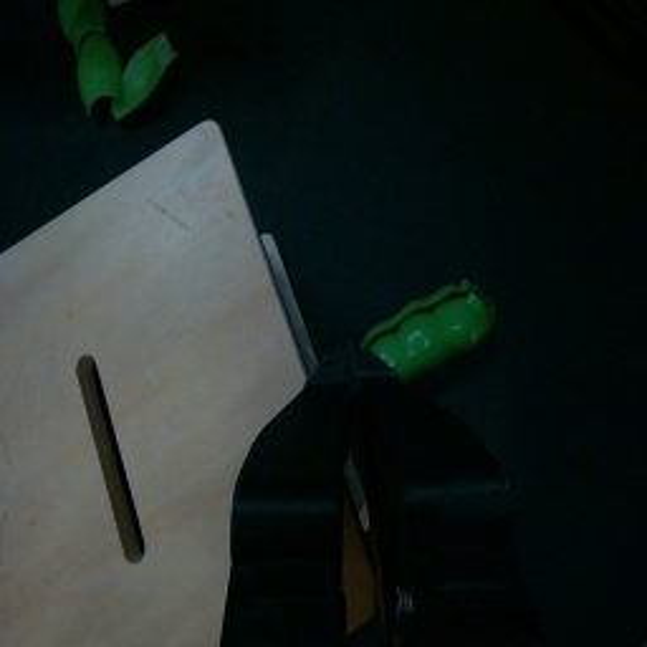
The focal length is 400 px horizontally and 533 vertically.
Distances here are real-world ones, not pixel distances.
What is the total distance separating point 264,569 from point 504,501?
4.4 cm

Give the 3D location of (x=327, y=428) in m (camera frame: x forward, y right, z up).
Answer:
(0.092, 0.000, -0.018)

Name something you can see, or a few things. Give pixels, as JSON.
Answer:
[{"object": "green toy", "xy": [428, 332]}]

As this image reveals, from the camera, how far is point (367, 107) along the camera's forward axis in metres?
0.24

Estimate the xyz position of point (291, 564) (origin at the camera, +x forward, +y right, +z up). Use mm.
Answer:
(71, -6, -33)

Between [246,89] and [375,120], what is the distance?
0.08 metres

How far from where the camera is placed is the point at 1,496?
0.452 feet

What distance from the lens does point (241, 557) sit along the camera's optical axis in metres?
0.07

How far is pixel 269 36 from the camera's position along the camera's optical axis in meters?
0.25

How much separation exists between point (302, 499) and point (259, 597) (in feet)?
0.05

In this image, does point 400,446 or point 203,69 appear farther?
point 203,69

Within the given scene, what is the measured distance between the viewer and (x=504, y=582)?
0.221 feet

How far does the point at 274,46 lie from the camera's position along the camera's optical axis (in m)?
0.25

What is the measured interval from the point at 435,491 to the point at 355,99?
0.684 feet

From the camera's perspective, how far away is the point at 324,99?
24.1 centimetres

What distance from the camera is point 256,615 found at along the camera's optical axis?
66 mm

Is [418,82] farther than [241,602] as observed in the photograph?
Yes
